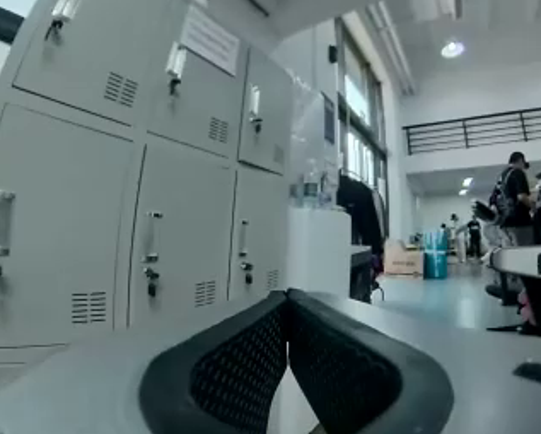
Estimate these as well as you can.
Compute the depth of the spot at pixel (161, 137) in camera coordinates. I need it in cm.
56.0 centimetres
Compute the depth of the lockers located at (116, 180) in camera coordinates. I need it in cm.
48.6 centimetres
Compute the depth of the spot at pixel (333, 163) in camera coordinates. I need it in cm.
235.6 centimetres
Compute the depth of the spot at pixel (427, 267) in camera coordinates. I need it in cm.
403.5 centimetres
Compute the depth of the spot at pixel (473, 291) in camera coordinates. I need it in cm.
286.7 centimetres
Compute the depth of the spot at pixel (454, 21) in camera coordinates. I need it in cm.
336.4 centimetres
